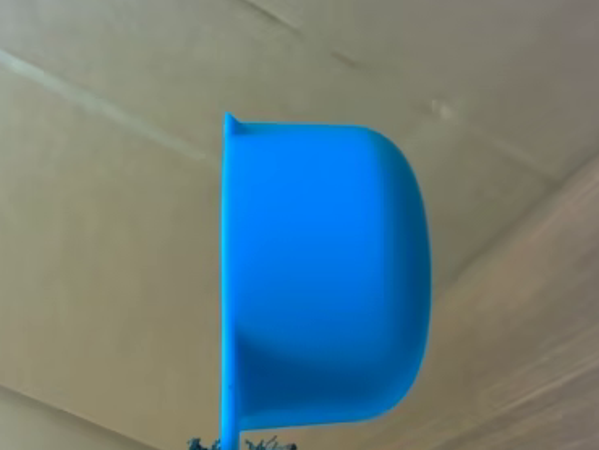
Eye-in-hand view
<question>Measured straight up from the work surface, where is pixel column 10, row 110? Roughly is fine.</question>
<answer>It's 42 centimetres up.</answer>
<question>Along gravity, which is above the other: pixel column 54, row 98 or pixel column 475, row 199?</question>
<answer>Pixel column 54, row 98 is higher.</answer>
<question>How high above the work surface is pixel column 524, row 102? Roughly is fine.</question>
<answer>It's 7 centimetres up.</answer>
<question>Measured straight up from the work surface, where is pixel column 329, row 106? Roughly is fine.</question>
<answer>It's 18 centimetres up.</answer>
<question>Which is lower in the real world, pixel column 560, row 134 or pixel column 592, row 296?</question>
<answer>It's pixel column 592, row 296.</answer>
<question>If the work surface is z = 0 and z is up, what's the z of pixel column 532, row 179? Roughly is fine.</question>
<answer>Its height is 2 centimetres.</answer>
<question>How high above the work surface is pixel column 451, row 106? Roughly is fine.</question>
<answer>It's 11 centimetres up.</answer>
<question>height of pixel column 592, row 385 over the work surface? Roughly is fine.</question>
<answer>It's 0 centimetres up.</answer>
